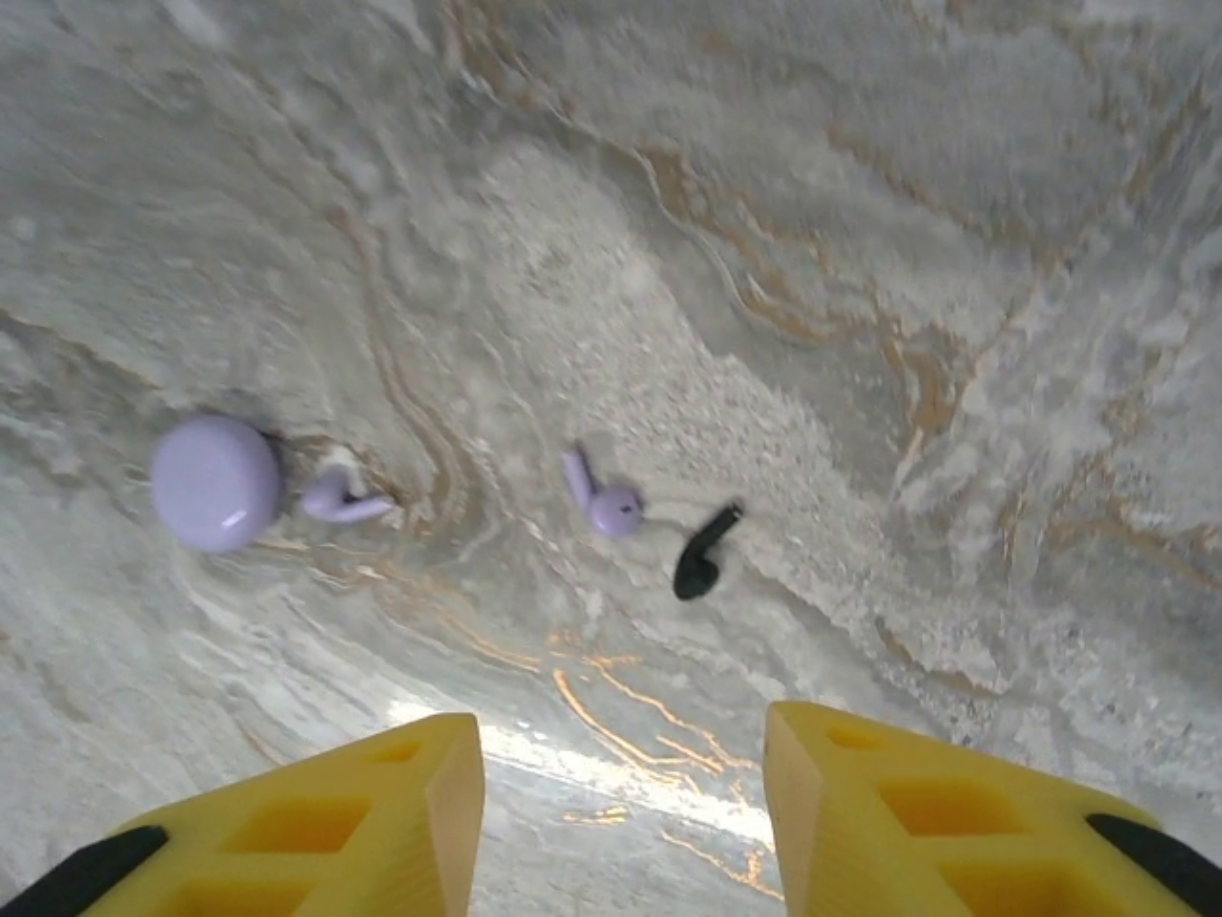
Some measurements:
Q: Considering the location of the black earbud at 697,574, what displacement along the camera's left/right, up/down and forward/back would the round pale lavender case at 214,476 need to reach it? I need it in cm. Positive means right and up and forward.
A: [16.6, -2.9, -3.4]
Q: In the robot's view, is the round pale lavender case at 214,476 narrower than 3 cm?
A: no
